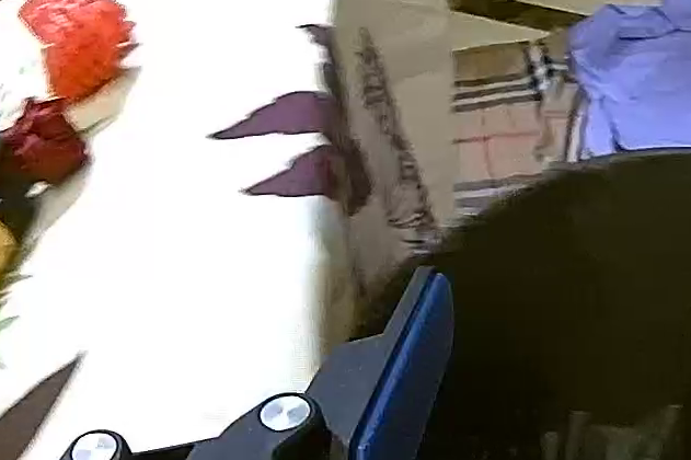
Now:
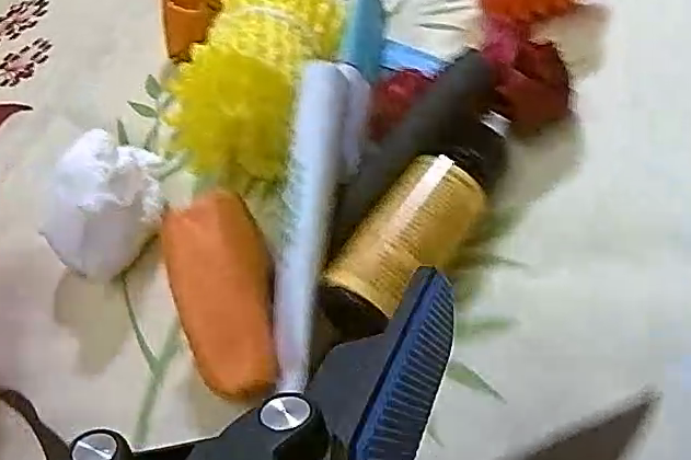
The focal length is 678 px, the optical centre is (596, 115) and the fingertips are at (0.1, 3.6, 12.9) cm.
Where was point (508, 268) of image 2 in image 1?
[23, 281]
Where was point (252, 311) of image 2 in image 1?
out of view
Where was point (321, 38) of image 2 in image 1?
out of view
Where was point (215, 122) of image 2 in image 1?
out of view
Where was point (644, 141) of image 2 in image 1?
[126, 166]
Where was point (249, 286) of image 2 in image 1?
out of view
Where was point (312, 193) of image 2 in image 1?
out of view
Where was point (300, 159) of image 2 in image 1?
out of view
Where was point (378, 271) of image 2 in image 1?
out of view
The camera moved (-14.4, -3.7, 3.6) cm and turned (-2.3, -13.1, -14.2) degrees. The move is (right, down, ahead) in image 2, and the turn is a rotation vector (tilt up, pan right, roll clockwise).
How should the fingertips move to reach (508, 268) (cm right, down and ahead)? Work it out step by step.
Match in image 1: (23, 281)
Lens distortion: too large to triangulate
Depth: about 18.0 cm
Right of the camera: about -2.4 cm
Down from the camera: about 4.2 cm
Offset = (right, down, depth) - fingertips = (-2.4, 4.2, 18.0) - (0.1, 3.6, 12.9) = (-2.5, 0.6, 5.1) cm
Between the fingers? no
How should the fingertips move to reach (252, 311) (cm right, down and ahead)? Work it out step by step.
Match in image 1: out of view, so can't triangulate
Depth: about 14.5 cm
Right of the camera: about -8.4 cm
Down from the camera: about 4.8 cm
Offset = (right, down, depth) - fingertips = (-8.4, 4.8, 14.5) - (0.1, 3.6, 12.9) = (-8.5, 1.2, 1.6) cm
Between the fingers? no
